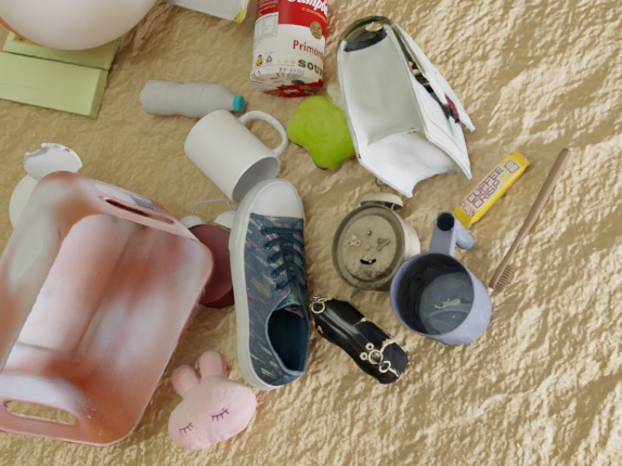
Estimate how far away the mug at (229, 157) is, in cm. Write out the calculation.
Endpoints: (210, 112), (275, 178)
Physical span ≈ 10.9 cm
Span in the image = √((275 - 210)² + (178 - 112)²) = 93 px
Focal length ≈ 990 px
Distance = focal length × physical span / span in the image = 990 × 10.9 / 93 = 116.0 cm
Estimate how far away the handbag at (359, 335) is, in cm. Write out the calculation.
Endpoints: (313, 299), (401, 375)
Physical span ≈ 12.3 cm
Span in the image = √((401 - 313)² + (375 - 299)²) = 116 px
Distance = focal length × physical span / span in the image = 990 × 12.3 / 116 = 105.0 cm
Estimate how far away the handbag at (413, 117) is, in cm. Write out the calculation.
Endpoints: (356, 20), (411, 197)
Physical span ≈ 19.2 cm
Span in the image = √((411 - 356)² + (197 - 20)²) = 185 px
Distance = focal length × physical span / span in the image = 990 × 19.2 / 185 = 102.7 cm
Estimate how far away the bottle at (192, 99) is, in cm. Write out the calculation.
Endpoints: (139, 97), (245, 103)
Physical span ≈ 13.2 cm
Span in the image = √((245 - 139)² + (103 - 97)²) = 106 px
Distance = focal length × physical span / span in the image = 990 × 13.2 / 106 = 123.3 cm
